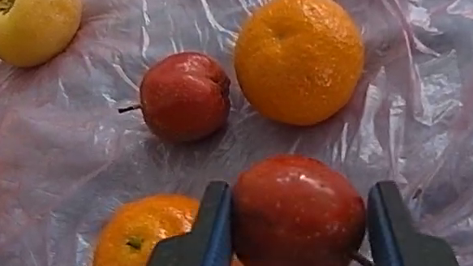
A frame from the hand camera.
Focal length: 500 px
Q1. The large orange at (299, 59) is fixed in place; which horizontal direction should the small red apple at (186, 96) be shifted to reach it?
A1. right

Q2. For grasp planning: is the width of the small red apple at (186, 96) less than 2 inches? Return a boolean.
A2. true

